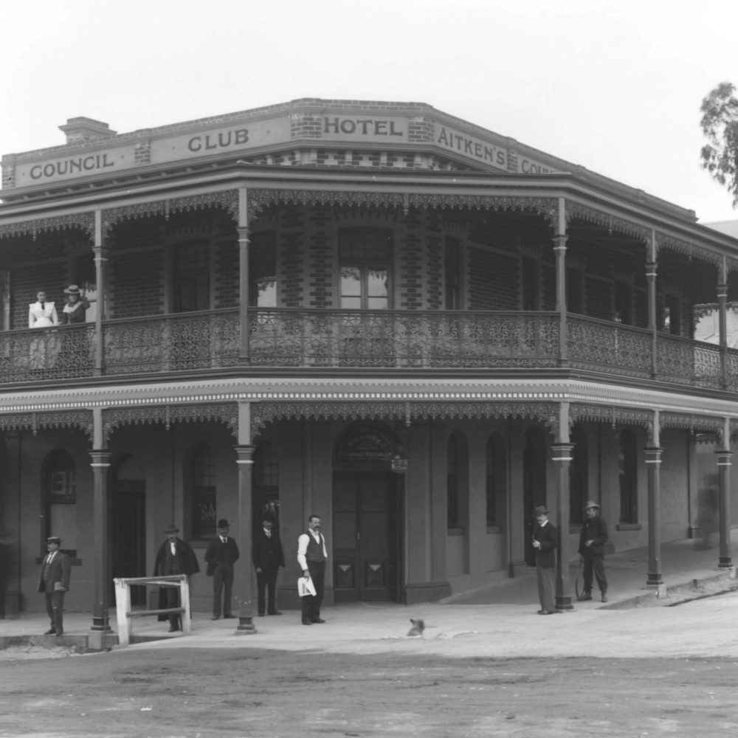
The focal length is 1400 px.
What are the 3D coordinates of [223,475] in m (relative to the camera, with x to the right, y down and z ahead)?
(-2.41, 1.76, 23.09)

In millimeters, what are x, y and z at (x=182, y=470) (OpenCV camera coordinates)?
(-3125, 1702, 23406)

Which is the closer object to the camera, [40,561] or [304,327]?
[304,327]

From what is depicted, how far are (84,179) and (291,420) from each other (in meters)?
7.12

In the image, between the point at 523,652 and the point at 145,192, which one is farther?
the point at 145,192

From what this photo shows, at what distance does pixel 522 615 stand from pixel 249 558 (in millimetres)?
4056

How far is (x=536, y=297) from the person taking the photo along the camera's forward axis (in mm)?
25219

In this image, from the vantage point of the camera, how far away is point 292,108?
23859 mm

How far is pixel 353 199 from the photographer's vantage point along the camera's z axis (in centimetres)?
2039

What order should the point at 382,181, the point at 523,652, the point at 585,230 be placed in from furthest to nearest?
the point at 585,230, the point at 382,181, the point at 523,652

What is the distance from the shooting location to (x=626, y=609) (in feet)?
67.9

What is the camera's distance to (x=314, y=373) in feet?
66.3

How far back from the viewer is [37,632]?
21.5 m

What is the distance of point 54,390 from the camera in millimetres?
21797

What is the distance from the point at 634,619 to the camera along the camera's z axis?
1909 cm

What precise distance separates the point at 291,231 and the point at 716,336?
24.8m

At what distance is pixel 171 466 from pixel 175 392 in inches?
131

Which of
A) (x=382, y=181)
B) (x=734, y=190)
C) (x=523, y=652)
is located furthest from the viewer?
(x=734, y=190)

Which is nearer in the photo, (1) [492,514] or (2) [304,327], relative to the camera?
(2) [304,327]

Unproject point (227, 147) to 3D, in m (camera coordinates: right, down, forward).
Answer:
(-2.51, -3.93, 24.83)

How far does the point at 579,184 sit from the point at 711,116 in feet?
39.6

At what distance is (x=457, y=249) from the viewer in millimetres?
23422

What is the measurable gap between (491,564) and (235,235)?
713cm
